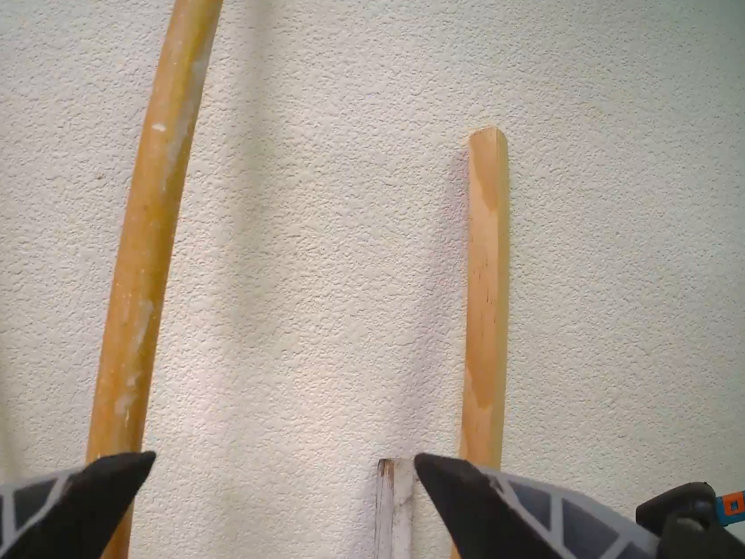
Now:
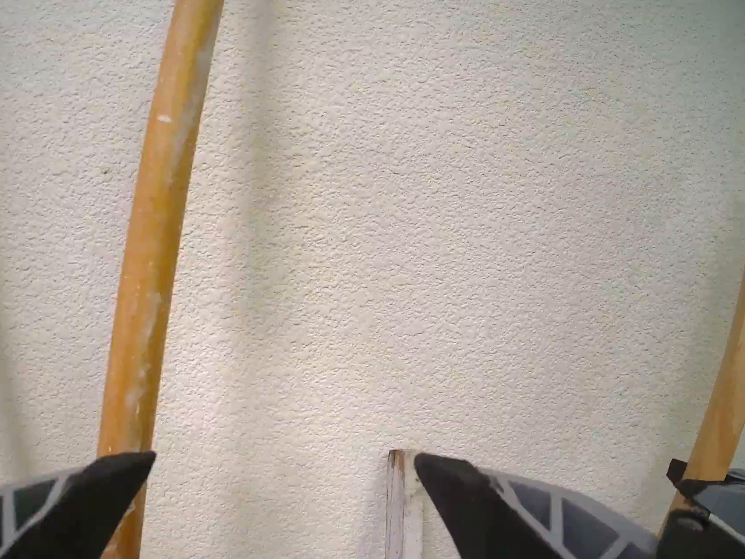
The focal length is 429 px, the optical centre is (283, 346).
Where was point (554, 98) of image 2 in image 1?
[546, 112]
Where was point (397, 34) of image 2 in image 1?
[391, 46]
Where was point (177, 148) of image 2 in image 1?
[171, 157]
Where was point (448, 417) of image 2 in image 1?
[437, 426]
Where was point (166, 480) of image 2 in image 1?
[155, 487]
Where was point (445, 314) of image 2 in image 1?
[435, 325]
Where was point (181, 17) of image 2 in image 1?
[177, 26]
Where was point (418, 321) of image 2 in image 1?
[409, 331]
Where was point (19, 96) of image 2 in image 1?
[14, 99]
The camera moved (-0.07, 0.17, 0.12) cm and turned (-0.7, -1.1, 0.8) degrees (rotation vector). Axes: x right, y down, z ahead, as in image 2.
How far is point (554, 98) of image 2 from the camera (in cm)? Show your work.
Same point in image 1: (546, 112)
Lens distortion: too large to triangulate
Depth by eye: about 26.0 cm
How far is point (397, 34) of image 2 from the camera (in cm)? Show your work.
Same point in image 1: (391, 46)
Lens distortion: too large to triangulate
Depth by eye: about 25.5 cm
